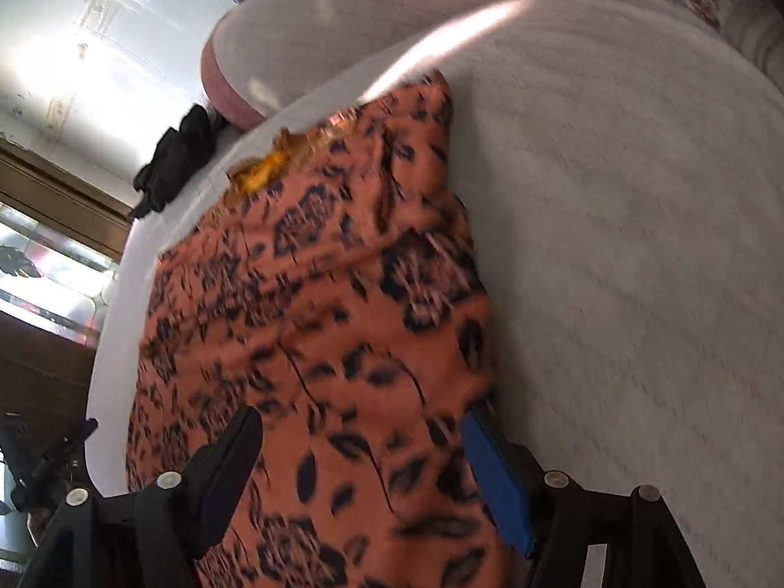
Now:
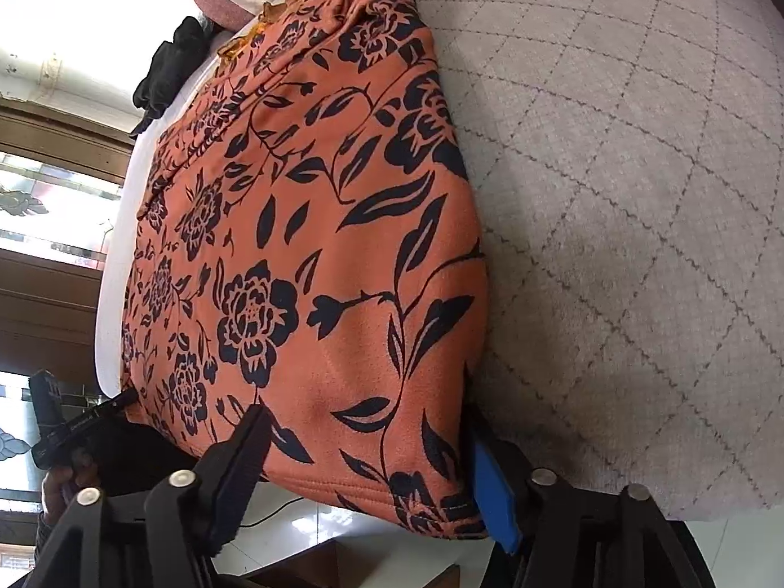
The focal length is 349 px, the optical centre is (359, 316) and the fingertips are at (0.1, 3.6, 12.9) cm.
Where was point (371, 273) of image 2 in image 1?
[418, 578]
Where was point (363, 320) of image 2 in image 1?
out of view
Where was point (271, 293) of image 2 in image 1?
[320, 553]
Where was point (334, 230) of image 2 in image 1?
[384, 531]
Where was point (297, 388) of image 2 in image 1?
out of view
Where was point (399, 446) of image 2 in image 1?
out of view
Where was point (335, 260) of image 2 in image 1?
[385, 559]
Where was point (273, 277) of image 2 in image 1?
[320, 540]
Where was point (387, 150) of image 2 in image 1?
[439, 479]
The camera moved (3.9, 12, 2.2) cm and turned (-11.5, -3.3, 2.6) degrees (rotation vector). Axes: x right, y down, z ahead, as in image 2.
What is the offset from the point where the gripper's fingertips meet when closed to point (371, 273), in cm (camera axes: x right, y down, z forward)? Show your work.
In image 1: (418, 578)
Lens distortion: too large to triangulate
Estimated depth ≈ 14.1 cm
Right of the camera = (x - centre x) * depth / focal length = (371 - 359) * 14.1 / 349 = 0.5 cm
Down from the camera = (y - centre y) * depth / focal length = (273 - 316) * 14.1 / 349 = -1.7 cm
From the fingertips = (right, down, depth) - fingertips = (0.5, -1.7, 14.1) - (0.1, 3.6, 12.9) = (0.4, -5.3, 1.2) cm
Between the fingers? no
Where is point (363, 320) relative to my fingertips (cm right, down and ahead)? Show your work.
In image 1: out of view, so can't triangulate
Estimated depth ≈ 14.2 cm
Right of the camera = (x - centre x) * depth / focal length = (363 - 359) * 14.2 / 349 = 0.2 cm
Down from the camera = (y - centre y) * depth / focal length = (320 - 316) * 14.2 / 349 = 0.2 cm
From the fingertips = (right, down, depth) - fingertips = (0.2, 0.2, 14.2) - (0.1, 3.6, 12.9) = (0.1, -3.4, 1.3) cm
Between the fingers? no
